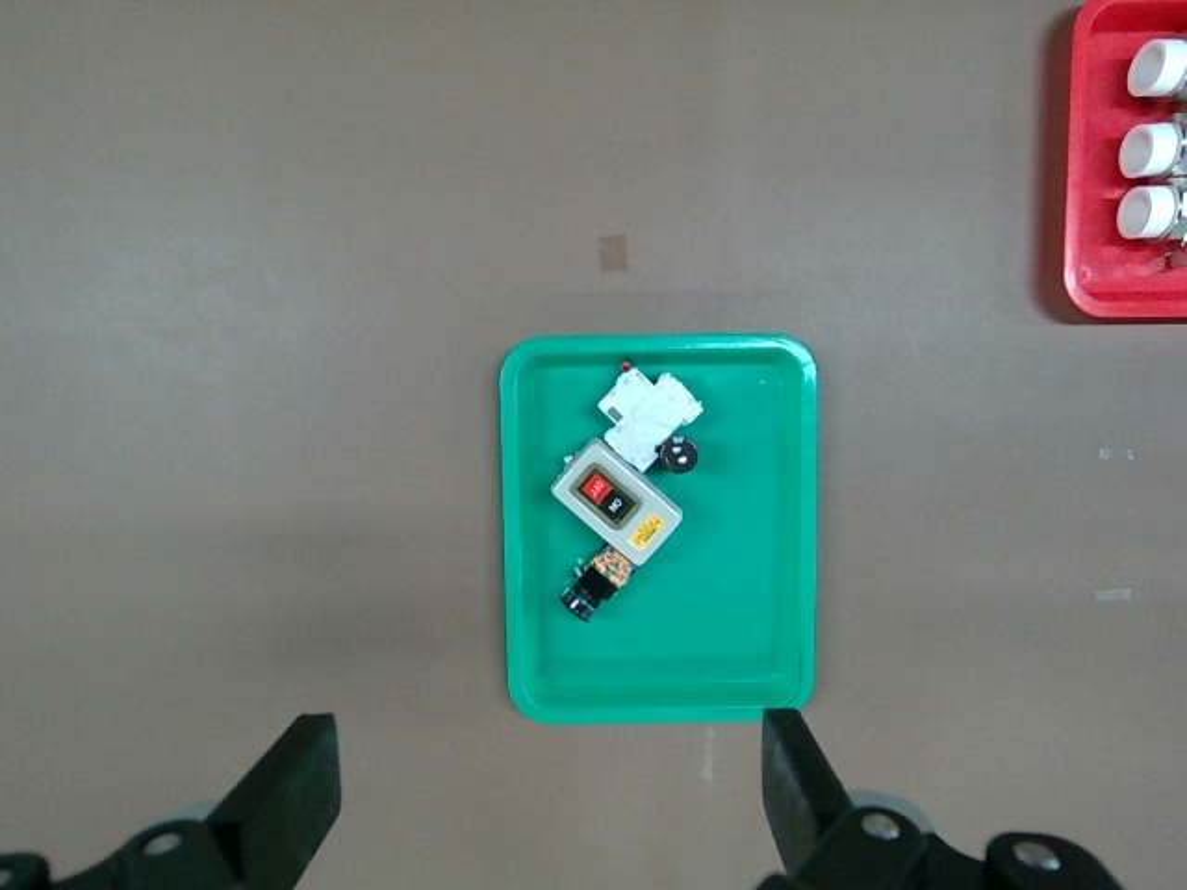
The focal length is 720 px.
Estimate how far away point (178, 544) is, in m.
0.63
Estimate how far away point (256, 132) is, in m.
0.60
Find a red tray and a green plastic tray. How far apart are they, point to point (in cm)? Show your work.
Red tray: at (1115, 277), depth ≈ 60.9 cm
Green plastic tray: at (707, 638), depth ≈ 63.8 cm
Offset in the image plane ≈ 46.8 cm
Depth offset = 63.8 - 60.9 = 2.9 cm
Distance = √(offset in the image plane² + depth offset²) = √(46.8² + 2.9²) = 46.9 cm
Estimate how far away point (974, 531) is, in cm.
63.2
